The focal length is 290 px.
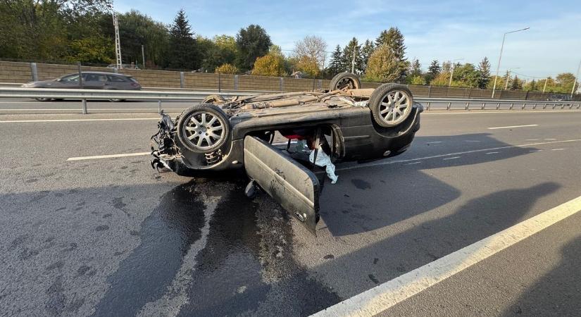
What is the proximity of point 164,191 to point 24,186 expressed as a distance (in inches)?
66.4

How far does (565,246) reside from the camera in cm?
290

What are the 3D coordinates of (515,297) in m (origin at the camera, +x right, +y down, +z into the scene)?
(1.67, 1.03, 2.16)

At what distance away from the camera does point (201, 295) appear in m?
2.04

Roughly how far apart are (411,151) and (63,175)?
6.33m

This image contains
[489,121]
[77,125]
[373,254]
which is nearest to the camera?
[373,254]

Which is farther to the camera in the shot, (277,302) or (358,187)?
(358,187)

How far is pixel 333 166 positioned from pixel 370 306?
2046 mm

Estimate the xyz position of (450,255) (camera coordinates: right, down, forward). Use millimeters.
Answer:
(1467, 888, 2670)

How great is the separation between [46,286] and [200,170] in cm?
181

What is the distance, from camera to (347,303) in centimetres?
202

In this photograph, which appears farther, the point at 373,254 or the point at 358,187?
the point at 358,187

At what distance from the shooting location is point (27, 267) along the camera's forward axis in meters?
2.21

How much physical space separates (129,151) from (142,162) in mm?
796

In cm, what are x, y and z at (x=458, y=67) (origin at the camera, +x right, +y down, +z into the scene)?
(3976, -2138, 6875)

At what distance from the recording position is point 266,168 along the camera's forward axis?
2953 millimetres

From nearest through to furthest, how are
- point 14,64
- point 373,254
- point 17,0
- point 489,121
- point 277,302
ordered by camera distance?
point 277,302, point 373,254, point 489,121, point 14,64, point 17,0

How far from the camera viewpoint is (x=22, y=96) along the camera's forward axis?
891 cm

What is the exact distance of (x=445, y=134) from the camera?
342 inches

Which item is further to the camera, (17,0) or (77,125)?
(17,0)

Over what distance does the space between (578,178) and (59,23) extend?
43.9 m

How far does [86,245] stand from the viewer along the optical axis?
2523 mm

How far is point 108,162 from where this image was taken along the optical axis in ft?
15.2
